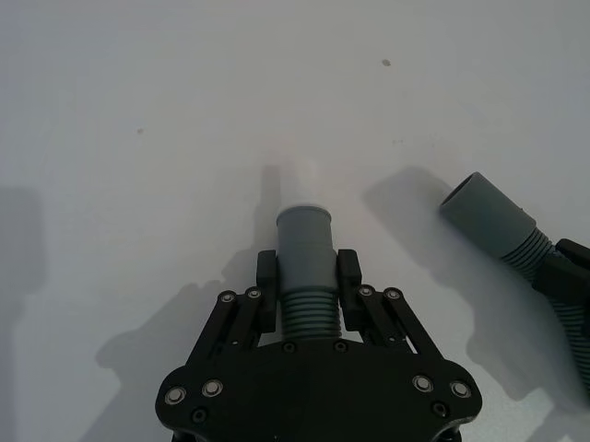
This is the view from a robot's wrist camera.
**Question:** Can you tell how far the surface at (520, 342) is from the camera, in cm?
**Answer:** ~18.5 cm

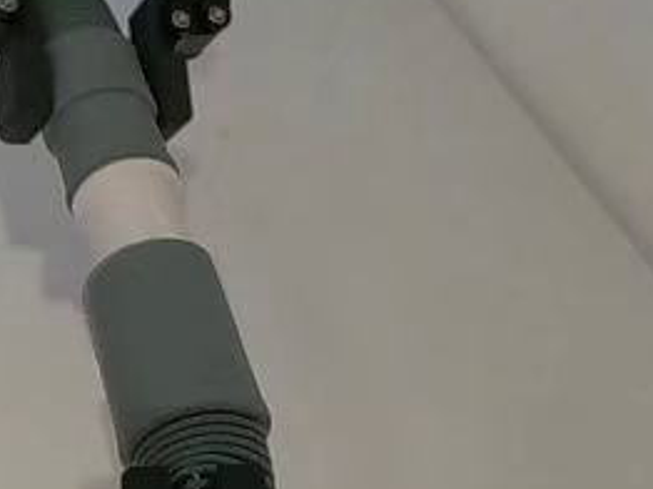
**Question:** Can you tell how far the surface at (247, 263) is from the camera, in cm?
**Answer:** ~46.6 cm

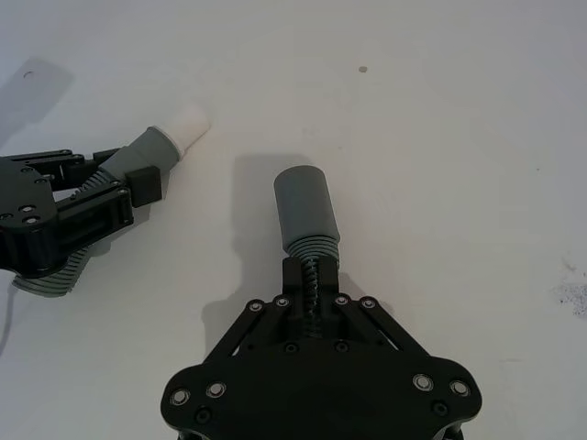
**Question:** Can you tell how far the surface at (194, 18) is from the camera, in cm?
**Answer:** ~26.4 cm

